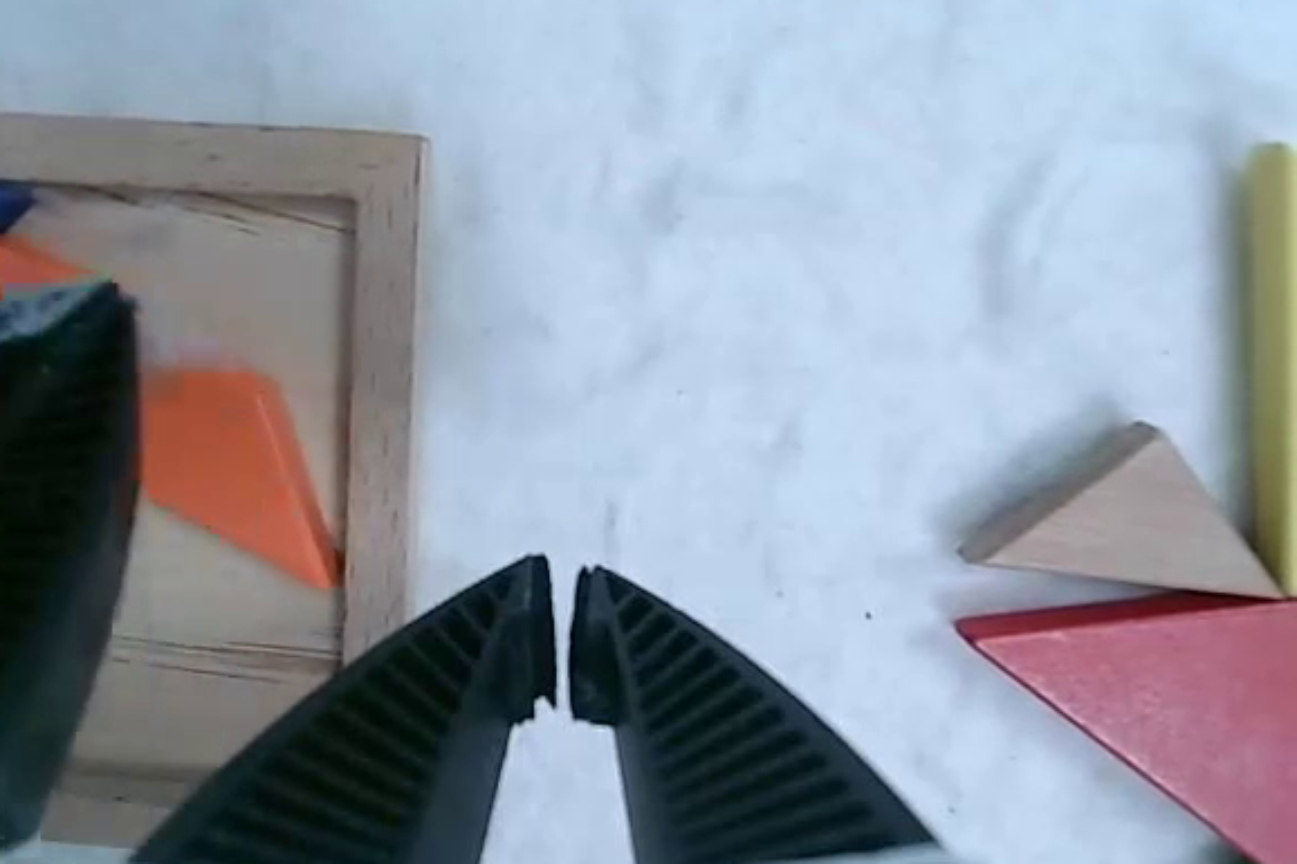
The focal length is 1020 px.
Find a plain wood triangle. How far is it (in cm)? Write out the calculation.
Pixel: (1116, 526)
Edge pixels: (1118, 579), (1138, 423)
Size in pixels = √((1138 − 1118)² + (579 − 423)²) = 157 px
True size ≈ 2.3 cm
Distance from the camera = focal length × true size / size in pixels = 1020 × 2.3 / 157 = 14.9 cm
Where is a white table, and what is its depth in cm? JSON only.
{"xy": [761, 245], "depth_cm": 15.5}
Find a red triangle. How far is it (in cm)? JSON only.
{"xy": [1188, 690], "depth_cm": 15.6}
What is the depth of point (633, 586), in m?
0.125
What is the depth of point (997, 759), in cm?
16.9
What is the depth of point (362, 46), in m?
0.154
